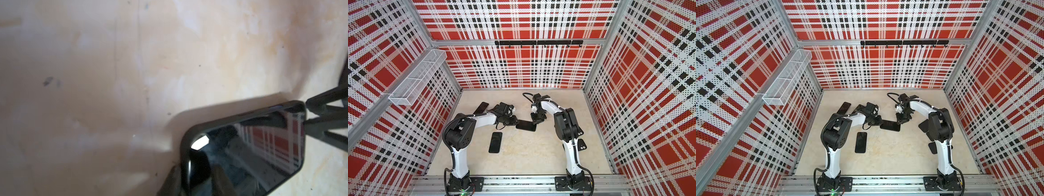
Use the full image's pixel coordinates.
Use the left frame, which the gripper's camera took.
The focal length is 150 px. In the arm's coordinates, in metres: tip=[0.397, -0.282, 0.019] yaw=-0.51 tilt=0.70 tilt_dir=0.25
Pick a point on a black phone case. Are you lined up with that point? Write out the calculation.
Black phone case: at (241, 118)
Spot straight below the gripper: (194, 175)
Gap right in the image ≈ 0.040 m
Gap up in the image ≈ 0.029 m
Image right, in the arm's axes = (cos(yaw), sin(yaw)) = (cos(-0.51), sin(-0.51)) = (0.873, -0.488)
Image up, in the arm's axes = (-sin(yaw), cos(yaw)) = (0.488, 0.873)
Move = gap right × image right + gap up × image up = 0.040 × (0.873, -0.488) + 0.029 × (0.488, 0.873) = (0.049, 0.006) m
New position = tip + move = (0.397, -0.282) + (0.049, 0.006) = (0.446, -0.276) m
Distance to move = √(0.049² + 0.006²) = 0.049 m
Lined up (within 0.02 m)? 0.049 ≥ 0.02, so no
